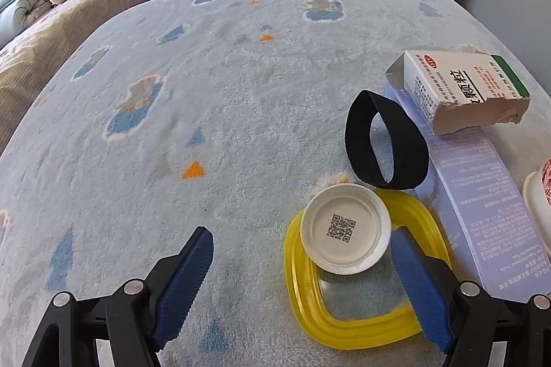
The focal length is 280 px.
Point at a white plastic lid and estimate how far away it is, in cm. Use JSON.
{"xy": [346, 221], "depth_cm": 12.6}
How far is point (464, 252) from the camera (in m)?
0.098
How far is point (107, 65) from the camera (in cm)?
28.3
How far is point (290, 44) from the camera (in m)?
0.253
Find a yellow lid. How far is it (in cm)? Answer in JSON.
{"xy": [359, 334], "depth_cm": 9.8}
